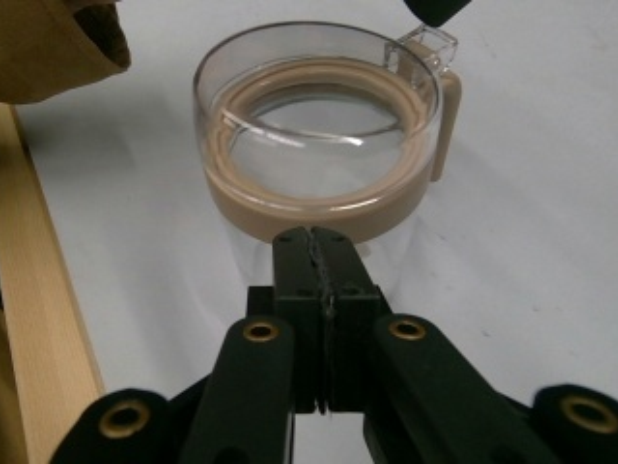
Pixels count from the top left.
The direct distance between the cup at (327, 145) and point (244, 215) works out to 3.4 cm.
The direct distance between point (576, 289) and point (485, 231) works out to 4.7 cm.
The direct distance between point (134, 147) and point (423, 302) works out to 20.5 cm.
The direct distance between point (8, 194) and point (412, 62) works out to 26.3 cm.
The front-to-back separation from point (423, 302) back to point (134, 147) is 6.9 cm.
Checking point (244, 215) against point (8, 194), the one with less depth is point (244, 215).
